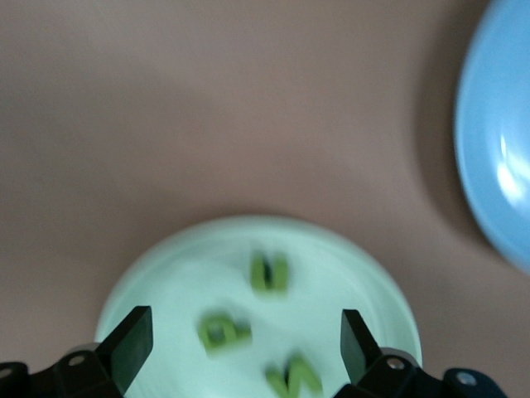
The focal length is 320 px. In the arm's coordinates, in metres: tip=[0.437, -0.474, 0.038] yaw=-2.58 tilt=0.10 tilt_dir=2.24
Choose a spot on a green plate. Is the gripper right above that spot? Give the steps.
Green plate: at (150, 274)
Going straight down, the gripper lands at: (250, 289)
Offset right in the picture ≈ -0.060 m
Offset up in the picture ≈ 0.014 m
Picture right, in the arm's axes = (cos(yaw), sin(yaw)) = (cos(-2.58), sin(-2.58)) = (-0.846, -0.533)
Picture up, in the arm's axes = (-sin(yaw), cos(yaw)) = (0.533, -0.846)
Move = offset right × picture right + offset up × picture up = -0.060 × (-0.846, -0.533) + 0.014 × (0.533, -0.846) = (0.058, 0.020) m
Target = tip + move = (0.437, -0.474) + (0.058, 0.020) = (0.495, -0.454) m
Length of the move = √(0.058² + 0.020²) = 0.061 m
Lined up (within 0.02 m)? 0.061 ≥ 0.02, so no
